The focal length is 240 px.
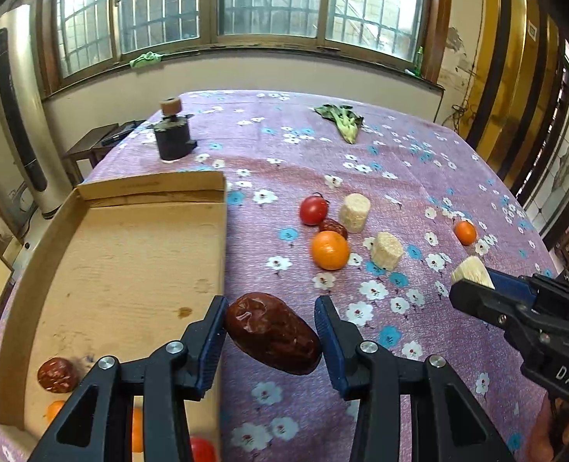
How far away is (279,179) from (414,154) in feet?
1.017

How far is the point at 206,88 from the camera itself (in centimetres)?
112.2

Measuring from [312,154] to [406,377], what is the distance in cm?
34.7

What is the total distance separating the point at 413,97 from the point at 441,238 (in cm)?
132.1

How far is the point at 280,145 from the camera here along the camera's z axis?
14.71 inches

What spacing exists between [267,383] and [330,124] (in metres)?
0.478

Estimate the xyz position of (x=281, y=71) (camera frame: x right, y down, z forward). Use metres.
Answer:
(-0.004, -0.853, 1.078)

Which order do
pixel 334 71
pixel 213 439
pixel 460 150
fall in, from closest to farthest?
1. pixel 213 439
2. pixel 460 150
3. pixel 334 71

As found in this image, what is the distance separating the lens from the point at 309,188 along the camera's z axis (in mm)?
298

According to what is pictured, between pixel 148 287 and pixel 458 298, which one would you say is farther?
pixel 148 287

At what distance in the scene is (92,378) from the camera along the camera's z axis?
0.158ft

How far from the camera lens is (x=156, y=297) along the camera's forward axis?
0.576 feet

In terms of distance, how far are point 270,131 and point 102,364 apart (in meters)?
0.421

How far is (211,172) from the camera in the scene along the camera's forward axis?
0.790 ft

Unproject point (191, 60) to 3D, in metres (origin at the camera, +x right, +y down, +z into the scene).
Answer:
(-0.489, -0.944, 0.990)

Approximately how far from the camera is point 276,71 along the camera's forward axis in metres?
1.075

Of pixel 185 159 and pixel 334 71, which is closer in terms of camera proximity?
pixel 185 159

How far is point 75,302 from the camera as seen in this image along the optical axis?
0.152 m

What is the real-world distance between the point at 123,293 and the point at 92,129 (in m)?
1.768

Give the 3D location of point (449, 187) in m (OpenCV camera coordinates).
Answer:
(0.303, -0.082, 0.356)

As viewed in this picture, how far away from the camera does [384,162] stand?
1.229 ft

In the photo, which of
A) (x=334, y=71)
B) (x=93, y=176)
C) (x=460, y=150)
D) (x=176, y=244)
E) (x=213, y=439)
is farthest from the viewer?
(x=334, y=71)

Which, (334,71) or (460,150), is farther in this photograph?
(334,71)
